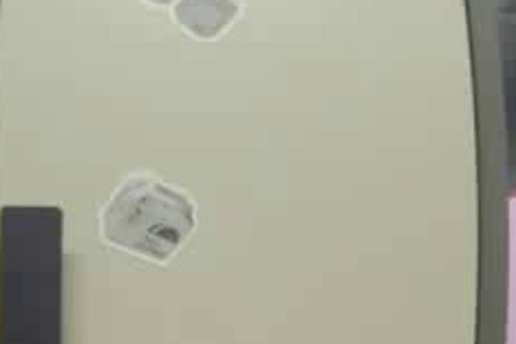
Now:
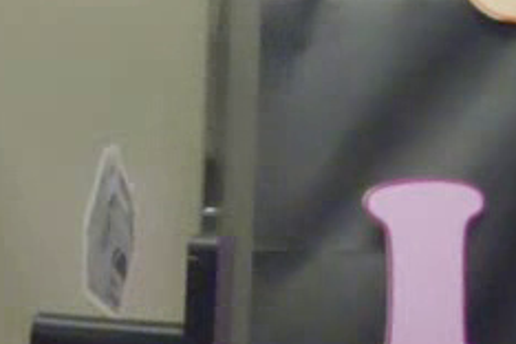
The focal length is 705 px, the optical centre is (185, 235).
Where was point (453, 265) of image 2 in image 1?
out of view
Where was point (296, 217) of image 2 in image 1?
hidden
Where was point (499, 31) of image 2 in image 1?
out of view
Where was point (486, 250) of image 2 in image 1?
out of view
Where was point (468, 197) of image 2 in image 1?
out of view
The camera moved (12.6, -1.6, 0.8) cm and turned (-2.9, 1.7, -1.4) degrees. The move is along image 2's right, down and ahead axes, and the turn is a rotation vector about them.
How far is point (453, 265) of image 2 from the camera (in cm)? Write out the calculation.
Match in image 1: out of view, so can't triangulate
Depth by eye ≈ 85.9 cm
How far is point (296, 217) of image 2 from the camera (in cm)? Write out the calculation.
Match in image 1: hidden, so can't triangulate
Depth by eye ≈ 88.9 cm
